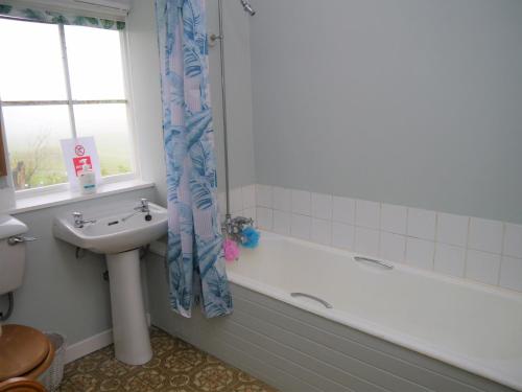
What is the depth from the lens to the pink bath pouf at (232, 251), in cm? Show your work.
Edges: (229, 238), (232, 261)
Physical size across the line of sight ≈ 15.0 cm
Size in the image = √((232 - 229)² + (261 - 238)²) = 23 px
Focal length ≈ 420 px
Depth = focal length × physical size / size in the image = 420 × 15.0 / 23 = 273.9 cm
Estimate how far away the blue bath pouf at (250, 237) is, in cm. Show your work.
Edges: (250, 226), (250, 248)
Physical size across the line of sight ≈ 14.5 cm
Size in the image = 248 - 226 = 22 px
Depth = focal length × physical size / size in the image = 420 × 14.5 / 22 = 276.8 cm
